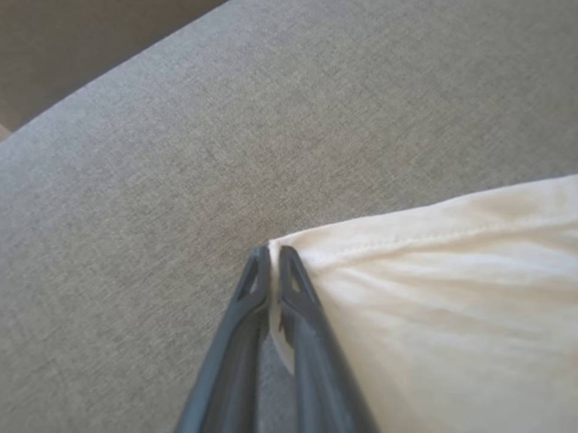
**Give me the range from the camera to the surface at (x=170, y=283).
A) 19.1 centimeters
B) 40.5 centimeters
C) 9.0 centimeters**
C

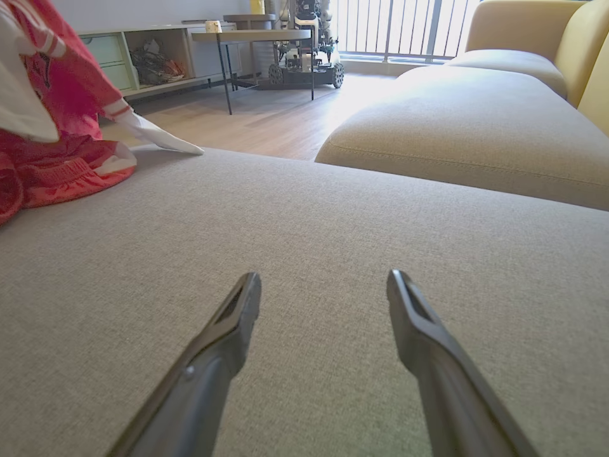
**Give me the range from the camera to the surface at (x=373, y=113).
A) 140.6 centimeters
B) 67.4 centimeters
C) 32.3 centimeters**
B

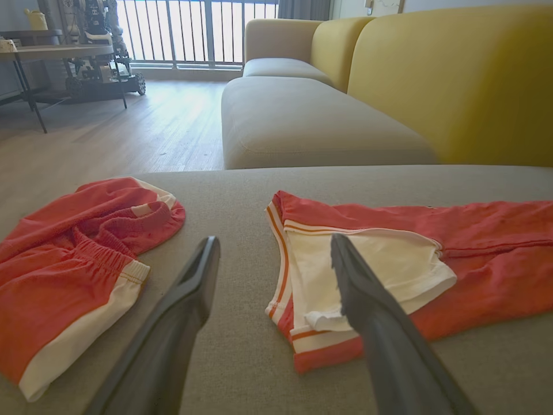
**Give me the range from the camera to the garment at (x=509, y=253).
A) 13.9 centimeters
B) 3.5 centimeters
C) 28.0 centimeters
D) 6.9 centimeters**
C

